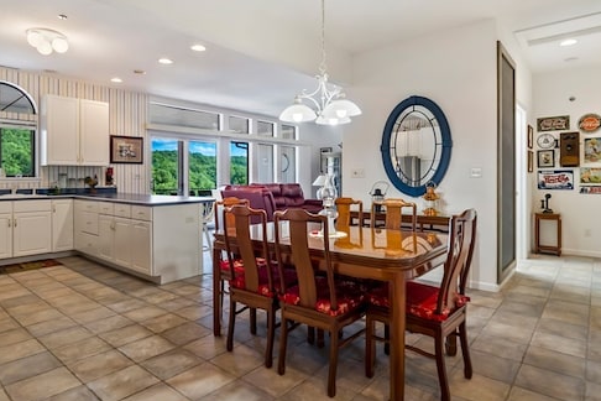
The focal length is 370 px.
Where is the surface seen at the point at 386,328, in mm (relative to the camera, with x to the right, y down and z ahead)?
(548, 816, 2432)

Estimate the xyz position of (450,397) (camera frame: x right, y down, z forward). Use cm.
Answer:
(79, 104, 203)

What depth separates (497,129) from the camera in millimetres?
3783

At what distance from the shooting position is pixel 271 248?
237 cm

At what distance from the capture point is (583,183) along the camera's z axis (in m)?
5.54

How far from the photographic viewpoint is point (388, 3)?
3.37 metres

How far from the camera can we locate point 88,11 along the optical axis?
11.2 feet

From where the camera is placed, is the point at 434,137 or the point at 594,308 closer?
the point at 594,308

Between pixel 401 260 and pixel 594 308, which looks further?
pixel 594 308

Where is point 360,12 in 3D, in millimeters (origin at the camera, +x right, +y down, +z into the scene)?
(585, -1835, 3578)

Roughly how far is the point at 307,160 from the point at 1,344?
8.39 m

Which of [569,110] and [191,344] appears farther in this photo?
[569,110]

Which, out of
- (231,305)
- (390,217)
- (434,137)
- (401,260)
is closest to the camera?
(401,260)

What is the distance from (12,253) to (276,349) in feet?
14.1

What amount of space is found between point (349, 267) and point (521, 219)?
4.13m

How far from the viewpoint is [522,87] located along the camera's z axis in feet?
16.5

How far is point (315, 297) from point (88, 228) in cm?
419

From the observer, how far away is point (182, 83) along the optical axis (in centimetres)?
614

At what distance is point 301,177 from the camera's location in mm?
10257

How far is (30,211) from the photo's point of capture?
498 centimetres

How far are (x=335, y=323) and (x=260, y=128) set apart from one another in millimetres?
7795

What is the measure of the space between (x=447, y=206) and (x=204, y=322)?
9.09 ft

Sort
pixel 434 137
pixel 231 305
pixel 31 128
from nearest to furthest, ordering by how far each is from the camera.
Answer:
pixel 231 305, pixel 434 137, pixel 31 128
